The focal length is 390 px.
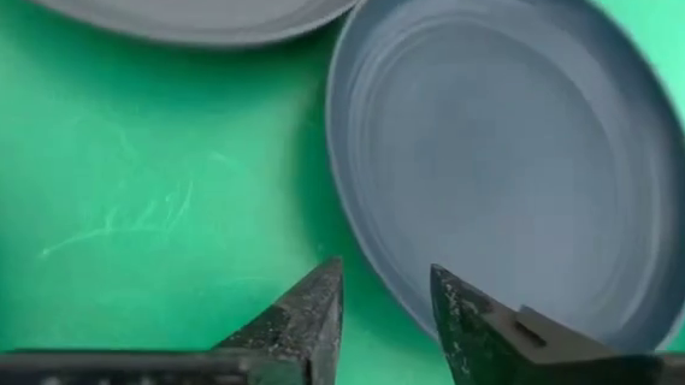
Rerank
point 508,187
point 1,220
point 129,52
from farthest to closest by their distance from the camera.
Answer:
point 508,187, point 129,52, point 1,220

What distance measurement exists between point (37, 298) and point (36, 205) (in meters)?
0.03

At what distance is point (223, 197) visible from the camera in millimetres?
151

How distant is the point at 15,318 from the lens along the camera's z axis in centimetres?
12.2

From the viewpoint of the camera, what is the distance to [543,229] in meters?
0.18

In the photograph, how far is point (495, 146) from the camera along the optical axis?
189 millimetres

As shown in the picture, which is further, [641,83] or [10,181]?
[641,83]

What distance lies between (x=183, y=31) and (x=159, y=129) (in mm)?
41

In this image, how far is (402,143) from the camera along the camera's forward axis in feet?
0.57

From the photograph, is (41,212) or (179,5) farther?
(179,5)

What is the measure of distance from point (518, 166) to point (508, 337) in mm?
144

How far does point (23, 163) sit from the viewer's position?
0.13 m

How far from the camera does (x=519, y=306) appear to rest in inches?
6.63

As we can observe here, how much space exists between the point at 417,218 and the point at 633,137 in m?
0.13

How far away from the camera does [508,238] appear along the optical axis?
0.18m

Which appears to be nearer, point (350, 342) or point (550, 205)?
point (350, 342)

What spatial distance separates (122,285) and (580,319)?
7.43 inches

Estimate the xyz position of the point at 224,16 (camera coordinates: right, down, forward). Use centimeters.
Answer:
(-5.0, -7.4, 16.5)

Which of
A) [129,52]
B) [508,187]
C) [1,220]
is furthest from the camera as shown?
[508,187]

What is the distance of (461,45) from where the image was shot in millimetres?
193

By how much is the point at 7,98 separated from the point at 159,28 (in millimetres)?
58

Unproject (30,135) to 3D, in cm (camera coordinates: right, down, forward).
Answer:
(-11.0, -2.0, 13.7)

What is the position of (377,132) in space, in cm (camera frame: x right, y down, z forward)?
(1.5, -2.6, 17.1)
